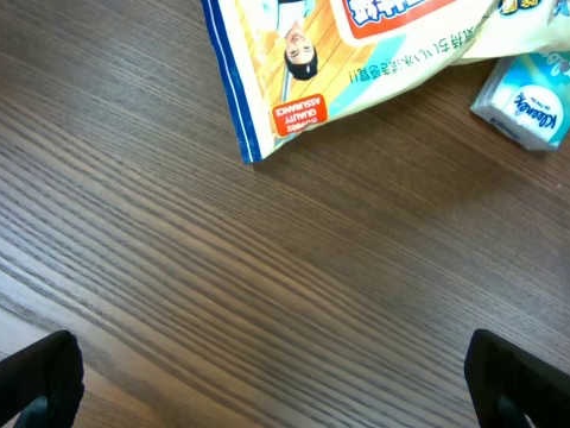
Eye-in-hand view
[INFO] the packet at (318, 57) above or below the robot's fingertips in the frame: above
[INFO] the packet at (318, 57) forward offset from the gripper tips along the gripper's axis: 14.5 cm
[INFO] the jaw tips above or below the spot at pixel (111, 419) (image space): above
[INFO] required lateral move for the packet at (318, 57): right
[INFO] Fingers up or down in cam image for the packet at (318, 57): up
